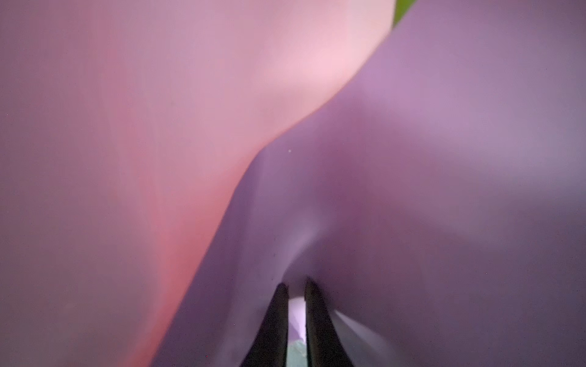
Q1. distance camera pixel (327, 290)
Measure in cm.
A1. It's 9.3 cm away.

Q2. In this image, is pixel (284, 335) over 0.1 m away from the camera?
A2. Nope.

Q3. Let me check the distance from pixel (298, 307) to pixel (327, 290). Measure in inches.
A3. It comes to 0.8 in.

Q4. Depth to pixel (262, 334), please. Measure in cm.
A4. Estimated at 6.4 cm.

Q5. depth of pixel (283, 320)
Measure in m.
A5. 0.072 m from the camera.

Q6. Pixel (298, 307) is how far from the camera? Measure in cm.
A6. Pixel (298, 307) sits about 10.3 cm away.

